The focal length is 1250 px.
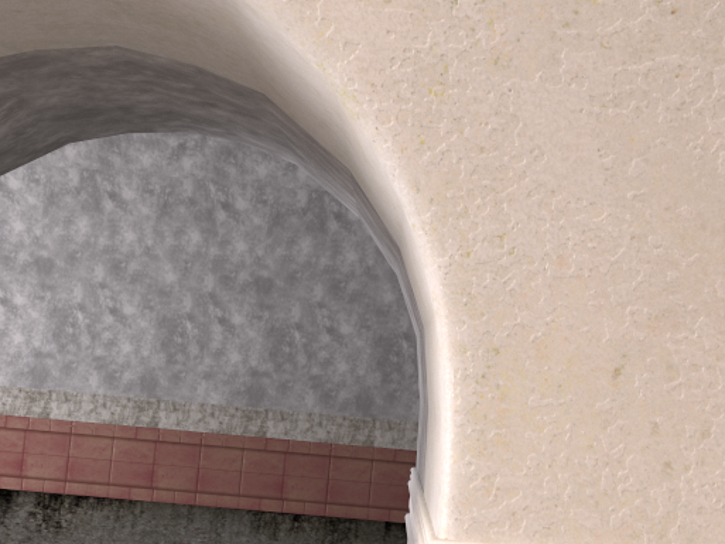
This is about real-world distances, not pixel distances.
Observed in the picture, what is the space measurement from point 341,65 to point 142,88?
8.45 ft

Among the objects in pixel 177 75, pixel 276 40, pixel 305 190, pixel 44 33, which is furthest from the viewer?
pixel 305 190

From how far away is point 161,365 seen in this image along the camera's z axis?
11.7 metres

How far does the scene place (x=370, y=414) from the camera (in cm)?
1166

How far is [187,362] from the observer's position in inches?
460

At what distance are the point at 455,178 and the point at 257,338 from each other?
839 cm

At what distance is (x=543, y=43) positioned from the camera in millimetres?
3254

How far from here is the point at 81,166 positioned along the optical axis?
11.0 metres

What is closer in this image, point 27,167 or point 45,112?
point 45,112

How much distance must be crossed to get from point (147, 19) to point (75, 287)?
7562mm

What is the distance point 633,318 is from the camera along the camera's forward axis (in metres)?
3.46

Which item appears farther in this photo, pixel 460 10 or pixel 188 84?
pixel 188 84

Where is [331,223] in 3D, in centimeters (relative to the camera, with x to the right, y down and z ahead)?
(-27, -43, 1121)

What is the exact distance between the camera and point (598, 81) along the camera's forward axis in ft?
10.8

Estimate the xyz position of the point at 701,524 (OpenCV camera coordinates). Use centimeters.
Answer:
(96, 72, 349)

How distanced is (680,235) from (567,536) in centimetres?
90

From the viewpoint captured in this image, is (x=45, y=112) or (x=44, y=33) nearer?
(x=44, y=33)

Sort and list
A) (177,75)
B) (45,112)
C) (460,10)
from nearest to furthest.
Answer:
(460,10) < (177,75) < (45,112)

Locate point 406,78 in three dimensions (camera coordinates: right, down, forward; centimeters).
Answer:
(12, -51, 332)

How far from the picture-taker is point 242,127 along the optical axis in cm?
611

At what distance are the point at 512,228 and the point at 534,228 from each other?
62 mm

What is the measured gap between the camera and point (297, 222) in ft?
36.8

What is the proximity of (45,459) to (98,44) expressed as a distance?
24.6 feet
